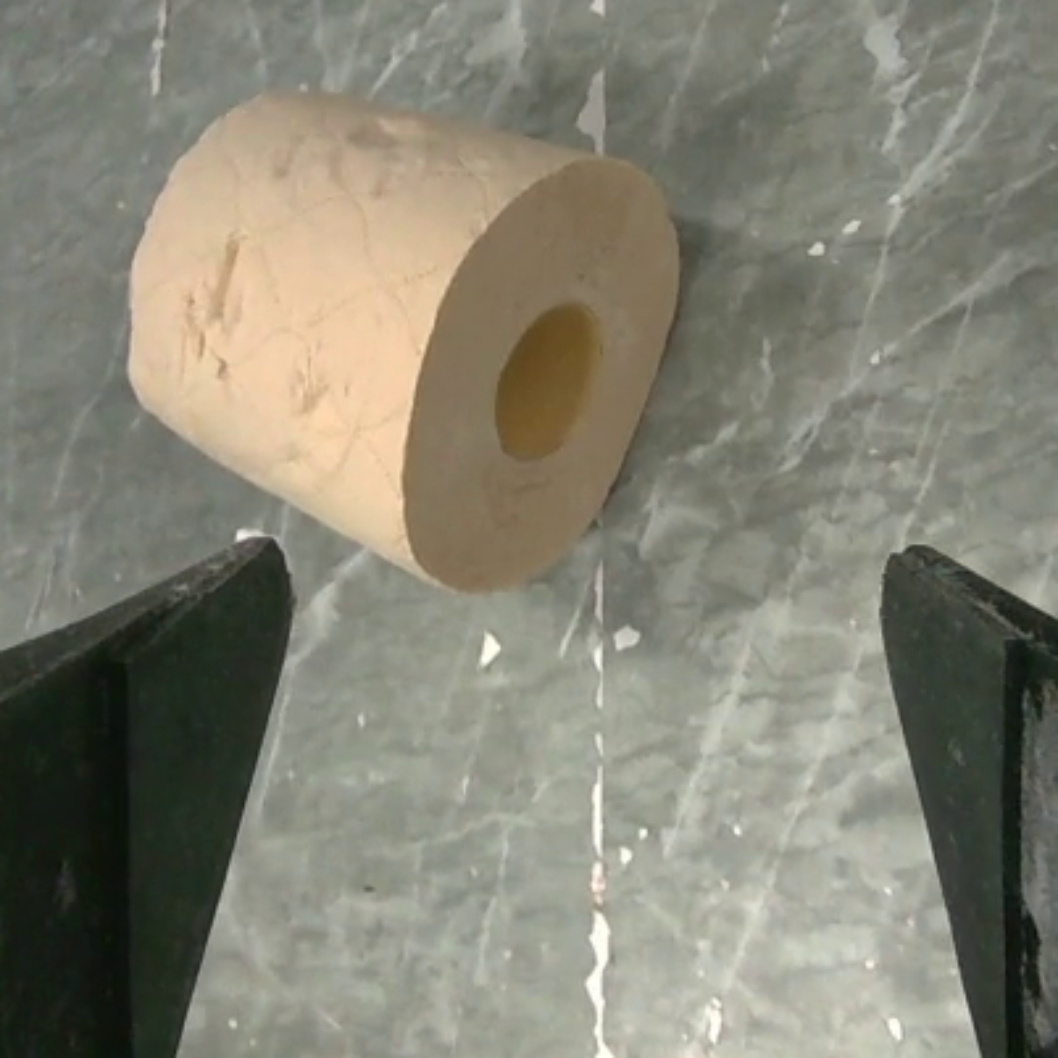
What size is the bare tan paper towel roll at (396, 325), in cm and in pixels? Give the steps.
Real span ~ 14.0 cm
Opposite edges: (145, 236), (641, 412)
Span in pixels = sqrt((641 - 145)**2 + (412 - 236)**2) = 526 px
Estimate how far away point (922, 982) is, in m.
0.246
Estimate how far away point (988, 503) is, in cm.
25.3
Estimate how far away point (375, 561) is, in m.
0.349
